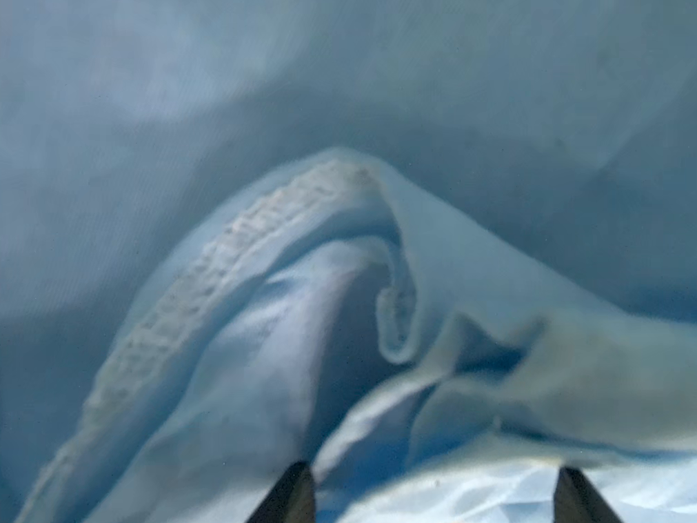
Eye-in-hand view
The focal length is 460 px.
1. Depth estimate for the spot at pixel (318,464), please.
9.9 cm
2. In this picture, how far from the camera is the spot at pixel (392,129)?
7.5 cm
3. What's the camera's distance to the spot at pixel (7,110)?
7.2 cm
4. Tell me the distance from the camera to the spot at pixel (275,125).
7.4 cm
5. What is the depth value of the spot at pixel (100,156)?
7.7 cm
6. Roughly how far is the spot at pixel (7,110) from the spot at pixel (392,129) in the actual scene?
5.3 cm
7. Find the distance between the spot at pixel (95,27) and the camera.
6.5 cm
